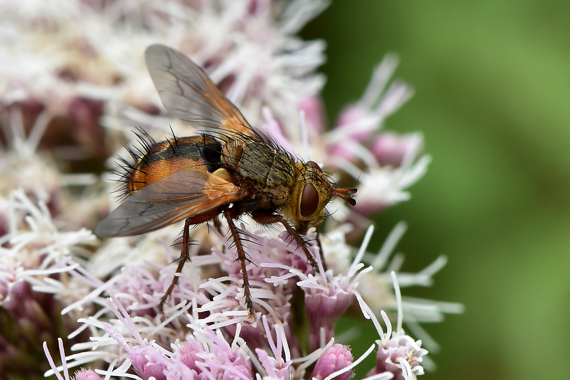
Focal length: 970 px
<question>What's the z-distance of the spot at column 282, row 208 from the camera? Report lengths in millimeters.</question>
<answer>I'd say 56 mm.</answer>
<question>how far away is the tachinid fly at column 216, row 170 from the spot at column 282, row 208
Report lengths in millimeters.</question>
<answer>4 mm or so.</answer>
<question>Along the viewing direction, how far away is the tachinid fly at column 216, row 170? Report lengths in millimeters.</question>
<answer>About 55 mm.</answer>
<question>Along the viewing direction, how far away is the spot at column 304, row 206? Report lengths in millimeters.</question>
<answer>Close to 55 mm.</answer>
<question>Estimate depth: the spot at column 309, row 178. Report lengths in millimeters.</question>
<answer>Looks like 55 mm.</answer>
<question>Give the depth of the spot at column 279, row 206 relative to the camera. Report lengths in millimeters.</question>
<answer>56 mm, roughly.</answer>
